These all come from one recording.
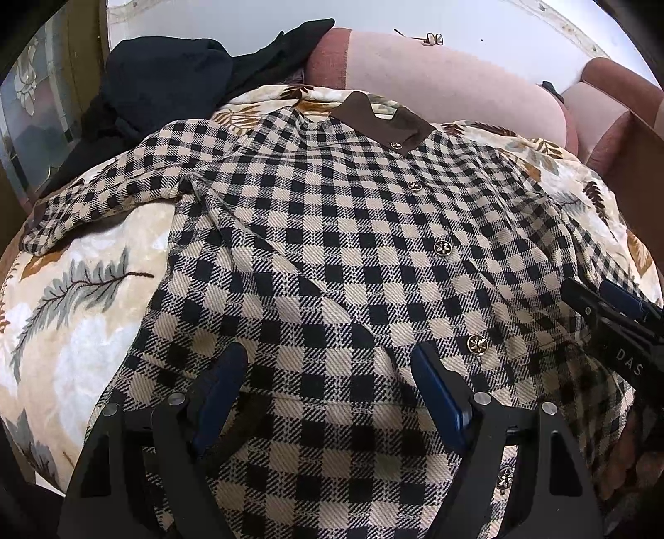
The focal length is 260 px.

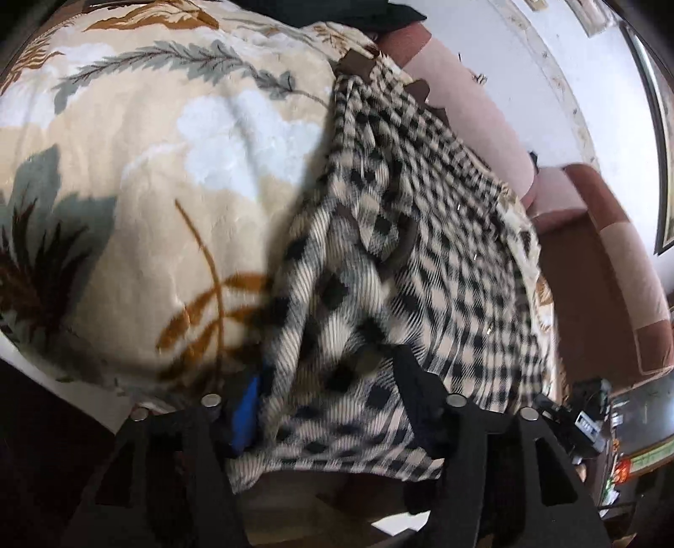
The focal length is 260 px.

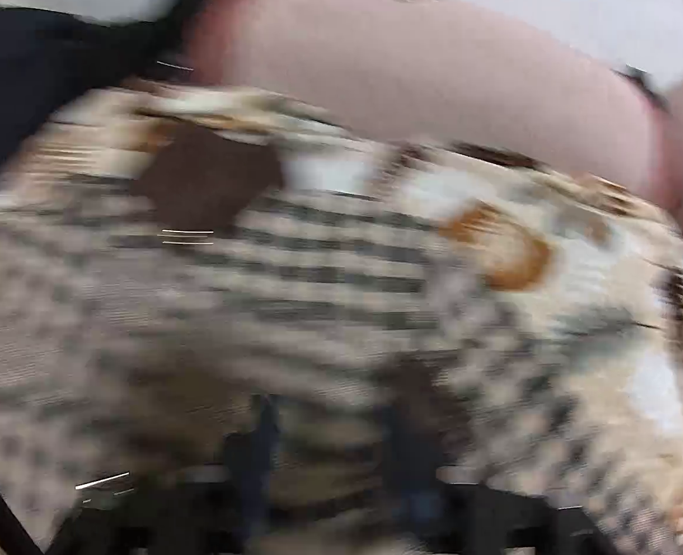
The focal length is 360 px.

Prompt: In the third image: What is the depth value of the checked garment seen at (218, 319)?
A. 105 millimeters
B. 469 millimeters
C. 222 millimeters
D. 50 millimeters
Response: C

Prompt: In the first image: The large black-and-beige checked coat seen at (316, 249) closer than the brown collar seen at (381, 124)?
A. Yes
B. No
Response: A

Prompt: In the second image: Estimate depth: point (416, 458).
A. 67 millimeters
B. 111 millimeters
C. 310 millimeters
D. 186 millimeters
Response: D

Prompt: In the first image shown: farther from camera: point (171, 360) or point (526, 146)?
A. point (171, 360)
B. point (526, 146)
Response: B

